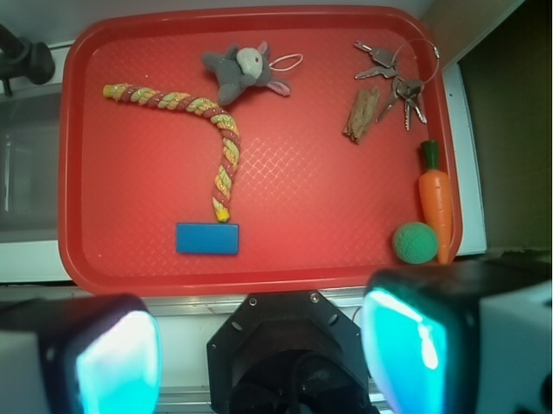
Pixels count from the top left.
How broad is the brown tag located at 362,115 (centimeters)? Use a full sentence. Measured across, the brown tag located at 362,115 comes to 2 centimeters.
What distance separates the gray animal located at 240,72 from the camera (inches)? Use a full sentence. Along the camera's viewing axis, the gray animal located at 240,72 is 11 inches out.
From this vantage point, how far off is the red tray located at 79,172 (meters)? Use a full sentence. From the viewpoint of this photo, the red tray located at 79,172 is 0.30 meters away.
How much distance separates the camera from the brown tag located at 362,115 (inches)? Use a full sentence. In camera coordinates, the brown tag located at 362,115 has a depth of 11 inches.
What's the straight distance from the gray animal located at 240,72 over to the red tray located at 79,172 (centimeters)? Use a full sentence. In the real scene, the gray animal located at 240,72 and the red tray located at 79,172 are separated by 20 centimeters, point to point.
